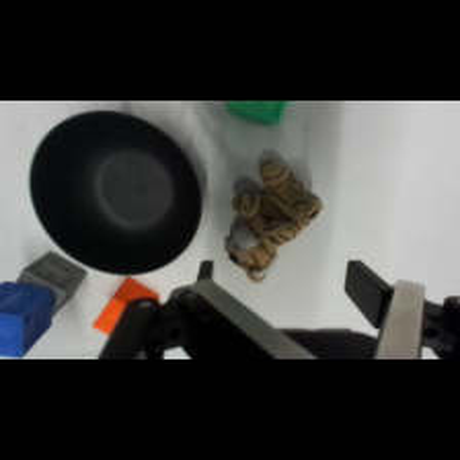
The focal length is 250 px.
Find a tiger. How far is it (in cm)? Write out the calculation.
Pixel: (270, 216)
Endpoints: (229, 256), (297, 179)
Apparent span = √((297 − 229)² + (256 − 179)²) = 103 px
Actual span ≈ 11.9 cm
Depth = focal length × actual span ÷ apparent span = 250 × 11.9 ÷ 103 = 28.9 cm
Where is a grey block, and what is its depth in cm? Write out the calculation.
Pixel: (54, 276)
Endpoints: (36, 262), (70, 294)
Apparent span = √((70 − 36)² + (294 − 262)²) = 47 px
Actual span ≈ 6.2 cm
Depth = focal length × actual span ÷ apparent span = 250 × 6.2 ÷ 47 = 33.0 cm
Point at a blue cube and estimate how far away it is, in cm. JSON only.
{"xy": [21, 313], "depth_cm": 25.9}
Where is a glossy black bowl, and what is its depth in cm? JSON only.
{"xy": [116, 192], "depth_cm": 31.0}
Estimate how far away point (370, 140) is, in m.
0.30
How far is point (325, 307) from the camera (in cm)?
37.6
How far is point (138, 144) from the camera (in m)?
0.29
